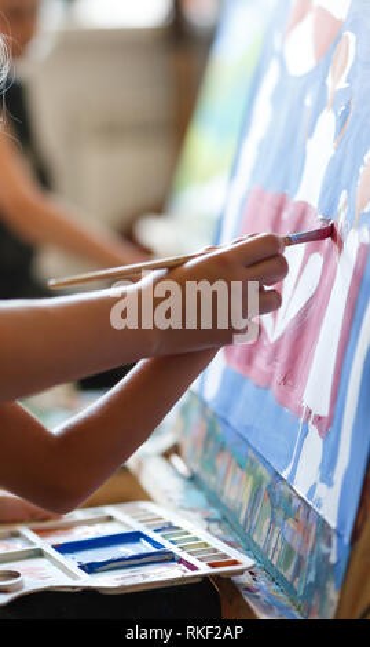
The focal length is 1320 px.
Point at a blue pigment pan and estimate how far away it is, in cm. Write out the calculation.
Pixel: (114, 552)
Edge pixels: (55, 549), (171, 551)
Span in pixels = sqrt((171 - 55)^2 + (551 - 549)^2) = 116 px
True span ≈ 8.1 cm
Distance from the camera = focal length * true span / span in pixels = 1320 * 8.1 / 116 = 92.2 cm
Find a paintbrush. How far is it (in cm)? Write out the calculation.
Pixel: (175, 262)
Edge pixels: (48, 284), (332, 231)
Span in pixels = sqrt((332 - 48)^2 + (284 - 231)^2) = 289 px
True span ≈ 19.2 cm
Distance from the camera = focal length * true span / span in pixels = 1320 * 19.2 / 289 = 87.7 cm
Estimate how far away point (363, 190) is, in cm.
87.3
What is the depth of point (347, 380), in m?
0.843
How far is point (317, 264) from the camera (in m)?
0.930
